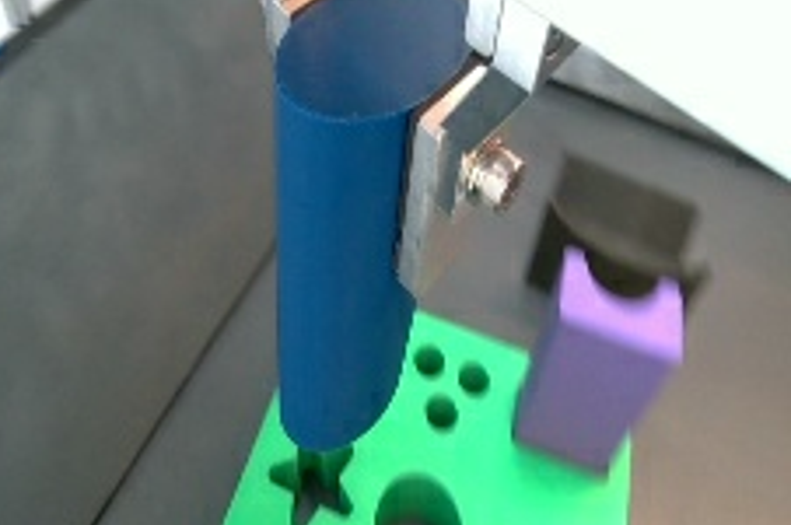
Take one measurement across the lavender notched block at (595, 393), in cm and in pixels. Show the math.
Real size: about 9.4 cm
Edge pixels: (575, 460), (625, 300)
Apparent size = sqrt((625 - 575)^2 + (460 - 300)^2) = 168 px
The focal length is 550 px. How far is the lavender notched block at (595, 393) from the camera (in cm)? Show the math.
Depth = focal length * real size / apparent size = 550 * 9.4 / 168 = 30.8 cm
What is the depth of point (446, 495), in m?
0.345
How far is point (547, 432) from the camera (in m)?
0.338
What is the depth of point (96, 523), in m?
0.390
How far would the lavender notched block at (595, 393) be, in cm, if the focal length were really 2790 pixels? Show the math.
Depth = focal length * real size / apparent size = 2790 * 9.4 / 168 = 156.1 cm
